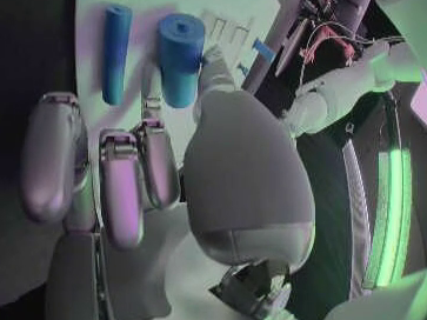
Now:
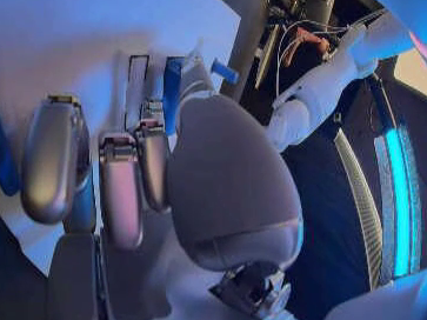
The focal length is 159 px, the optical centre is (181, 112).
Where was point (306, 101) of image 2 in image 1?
[325, 97]
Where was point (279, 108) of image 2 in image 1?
[301, 97]
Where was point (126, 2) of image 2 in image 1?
out of view
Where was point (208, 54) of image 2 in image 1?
[253, 30]
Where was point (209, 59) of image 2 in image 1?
[253, 35]
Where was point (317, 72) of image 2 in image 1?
[339, 73]
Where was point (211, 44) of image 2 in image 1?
[256, 22]
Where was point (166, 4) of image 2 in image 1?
out of view
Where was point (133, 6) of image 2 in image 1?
out of view
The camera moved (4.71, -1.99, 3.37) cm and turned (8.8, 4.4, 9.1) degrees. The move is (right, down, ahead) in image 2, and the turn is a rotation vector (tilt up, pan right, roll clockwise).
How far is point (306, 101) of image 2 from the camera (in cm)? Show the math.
In image 1: (325, 97)
Lens distortion: too large to triangulate
Estimated depth ~ 32.2 cm
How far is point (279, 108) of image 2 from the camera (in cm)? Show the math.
In image 1: (301, 97)
Lens distortion: too large to triangulate
Estimated depth ~ 34.3 cm
